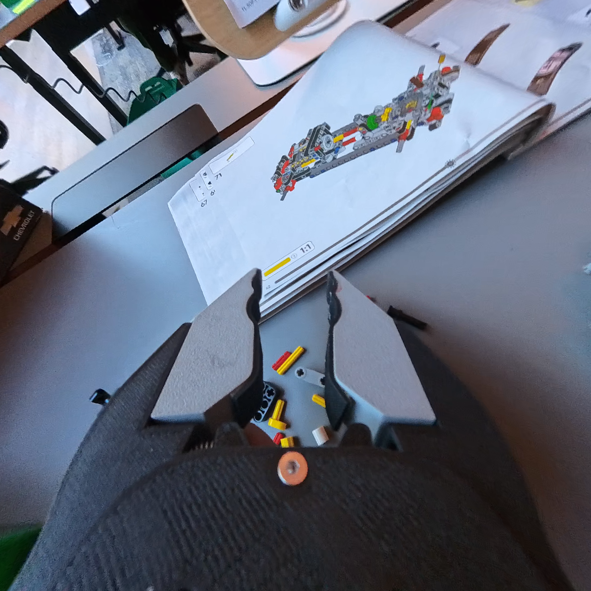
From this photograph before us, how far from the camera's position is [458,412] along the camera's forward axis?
64 mm

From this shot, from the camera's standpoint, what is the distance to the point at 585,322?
0.439 feet

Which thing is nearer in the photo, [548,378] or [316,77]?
[548,378]

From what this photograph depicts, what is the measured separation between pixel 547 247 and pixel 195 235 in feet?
0.889

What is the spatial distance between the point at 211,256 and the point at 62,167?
2642 mm

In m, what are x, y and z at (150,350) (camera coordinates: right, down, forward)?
(-0.123, 0.046, 0.211)

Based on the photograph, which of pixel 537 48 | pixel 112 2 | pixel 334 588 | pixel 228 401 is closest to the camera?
pixel 334 588

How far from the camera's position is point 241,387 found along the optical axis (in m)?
0.070

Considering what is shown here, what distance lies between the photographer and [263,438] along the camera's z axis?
157 mm

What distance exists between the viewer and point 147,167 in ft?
1.056

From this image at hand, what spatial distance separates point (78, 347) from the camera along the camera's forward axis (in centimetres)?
23.5

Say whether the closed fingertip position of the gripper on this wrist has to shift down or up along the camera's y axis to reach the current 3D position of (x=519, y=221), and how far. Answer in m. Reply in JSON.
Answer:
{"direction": "up", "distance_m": 0.034}

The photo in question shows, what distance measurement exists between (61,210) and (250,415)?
43.8cm

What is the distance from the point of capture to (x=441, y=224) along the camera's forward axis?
17.8 cm

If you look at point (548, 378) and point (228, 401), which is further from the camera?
point (548, 378)

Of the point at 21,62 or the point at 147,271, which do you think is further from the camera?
the point at 21,62

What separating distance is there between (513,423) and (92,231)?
423 millimetres

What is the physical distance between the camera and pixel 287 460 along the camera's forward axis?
5.2cm

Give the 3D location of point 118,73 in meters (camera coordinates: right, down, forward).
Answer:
(-1.706, -2.146, 2.392)

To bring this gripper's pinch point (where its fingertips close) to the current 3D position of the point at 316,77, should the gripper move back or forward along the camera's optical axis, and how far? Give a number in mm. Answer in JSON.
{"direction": "forward", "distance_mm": 86}

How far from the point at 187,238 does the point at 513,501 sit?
10.52 inches

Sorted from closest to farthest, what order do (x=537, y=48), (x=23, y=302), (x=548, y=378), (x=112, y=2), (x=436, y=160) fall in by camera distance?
(x=548, y=378) → (x=436, y=160) → (x=537, y=48) → (x=23, y=302) → (x=112, y=2)

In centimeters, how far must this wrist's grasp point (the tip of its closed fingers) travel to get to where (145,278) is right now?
17.4

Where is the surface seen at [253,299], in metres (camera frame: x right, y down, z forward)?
(-0.018, 0.002, 0.106)

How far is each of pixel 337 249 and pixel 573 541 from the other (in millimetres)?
180

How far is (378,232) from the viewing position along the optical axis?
0.573 feet

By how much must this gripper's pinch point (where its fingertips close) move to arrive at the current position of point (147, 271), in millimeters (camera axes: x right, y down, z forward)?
(-147, -9, 95)
